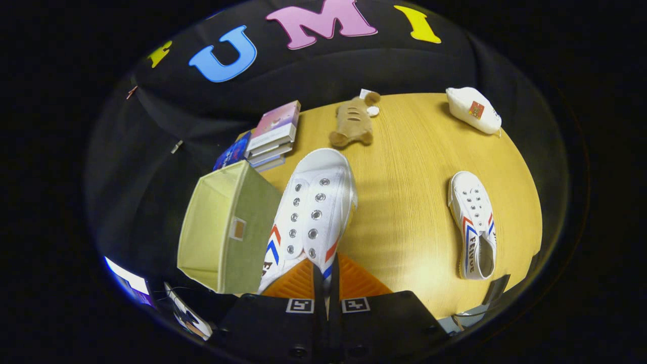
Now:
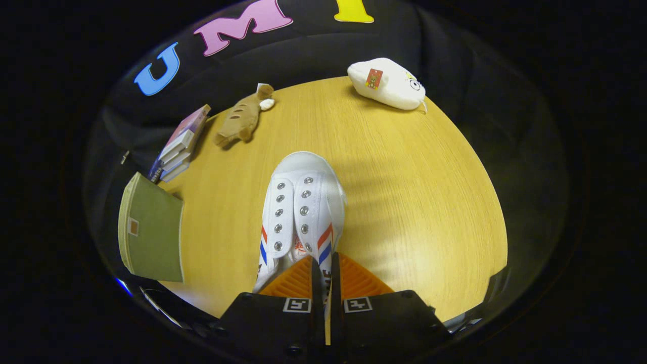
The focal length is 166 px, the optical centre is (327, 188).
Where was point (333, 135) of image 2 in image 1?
[449, 150]
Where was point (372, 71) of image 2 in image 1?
[474, 103]
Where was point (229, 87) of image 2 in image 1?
[317, 87]
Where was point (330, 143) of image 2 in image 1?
[449, 156]
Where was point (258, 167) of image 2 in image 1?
[392, 170]
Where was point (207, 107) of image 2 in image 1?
[298, 103]
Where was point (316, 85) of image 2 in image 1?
[407, 98]
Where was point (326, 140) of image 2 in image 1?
[446, 154]
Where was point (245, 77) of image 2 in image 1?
[336, 80]
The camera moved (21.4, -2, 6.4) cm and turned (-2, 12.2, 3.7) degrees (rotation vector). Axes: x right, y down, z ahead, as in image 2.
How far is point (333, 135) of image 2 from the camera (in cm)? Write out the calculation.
Match in image 1: (449, 150)
Lens distortion: too large to triangulate
Estimated depth ≈ 31.8 cm
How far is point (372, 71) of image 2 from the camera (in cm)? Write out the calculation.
Match in image 1: (474, 103)
Lens distortion: too large to triangulate
Estimated depth ≈ 22.7 cm
